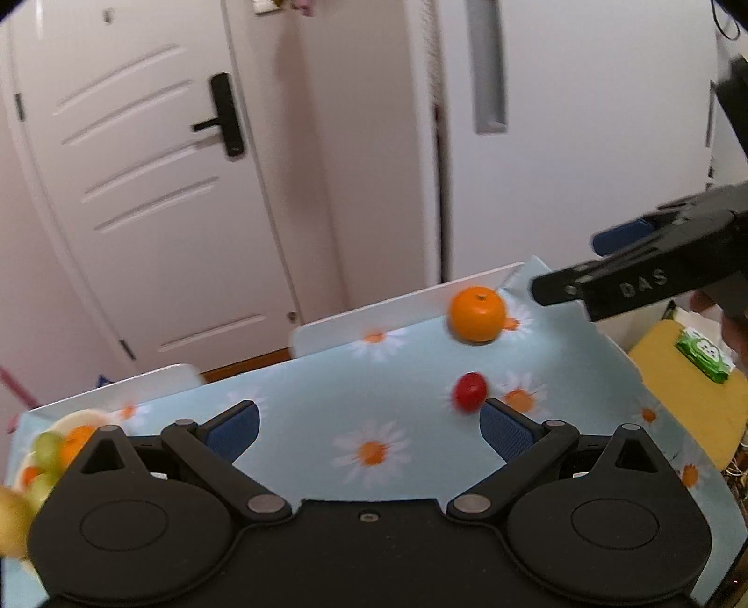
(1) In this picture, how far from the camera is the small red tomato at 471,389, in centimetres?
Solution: 27.3 centimetres.
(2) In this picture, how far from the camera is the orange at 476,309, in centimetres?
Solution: 32.8 centimetres.
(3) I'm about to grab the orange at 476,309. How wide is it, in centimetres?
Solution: 5.9 centimetres.
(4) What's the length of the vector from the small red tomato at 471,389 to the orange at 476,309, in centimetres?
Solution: 8.9 centimetres.
